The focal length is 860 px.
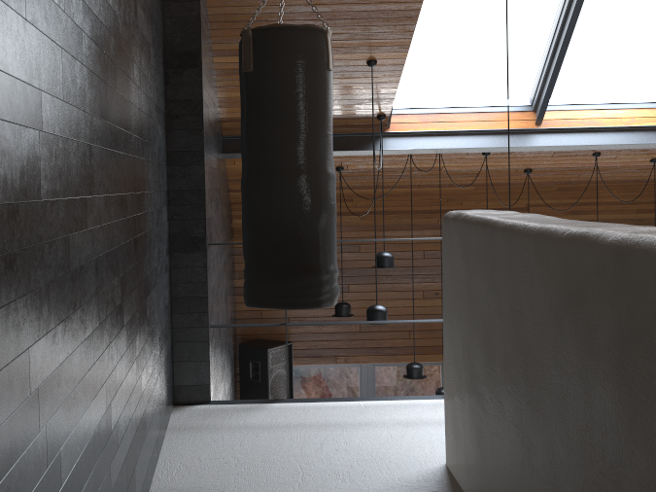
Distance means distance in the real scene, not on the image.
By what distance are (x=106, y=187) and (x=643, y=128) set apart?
20.0 ft

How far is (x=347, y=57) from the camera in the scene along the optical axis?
6112 mm

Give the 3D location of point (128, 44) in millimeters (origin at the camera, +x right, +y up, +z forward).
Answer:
(-737, 747, 3121)

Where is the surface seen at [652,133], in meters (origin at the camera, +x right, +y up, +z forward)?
(2.75, 0.96, 7.54)

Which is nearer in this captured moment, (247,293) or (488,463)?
(488,463)

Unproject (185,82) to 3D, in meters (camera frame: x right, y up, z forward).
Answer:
(-0.80, 0.92, 4.78)

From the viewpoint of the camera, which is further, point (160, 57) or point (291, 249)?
point (160, 57)

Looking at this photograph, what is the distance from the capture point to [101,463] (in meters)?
2.33

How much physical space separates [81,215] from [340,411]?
2889 millimetres

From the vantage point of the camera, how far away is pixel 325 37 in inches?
151

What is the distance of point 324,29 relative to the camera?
154 inches

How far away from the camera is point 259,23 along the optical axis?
5.61 m

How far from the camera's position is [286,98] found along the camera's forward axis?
3751 mm

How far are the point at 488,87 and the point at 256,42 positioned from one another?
13.1 feet

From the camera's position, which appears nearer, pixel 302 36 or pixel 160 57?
pixel 302 36

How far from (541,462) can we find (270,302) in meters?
1.61

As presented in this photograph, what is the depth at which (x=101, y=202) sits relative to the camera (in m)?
2.41

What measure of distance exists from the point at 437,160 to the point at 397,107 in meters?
0.82

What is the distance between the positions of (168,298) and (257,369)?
451 cm

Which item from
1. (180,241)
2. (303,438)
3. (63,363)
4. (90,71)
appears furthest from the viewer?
(180,241)

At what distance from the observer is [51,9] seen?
178 centimetres

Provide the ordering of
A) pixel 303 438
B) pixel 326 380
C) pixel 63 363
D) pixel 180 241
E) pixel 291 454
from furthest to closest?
pixel 326 380, pixel 180 241, pixel 303 438, pixel 291 454, pixel 63 363

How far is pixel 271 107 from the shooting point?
12.4 feet
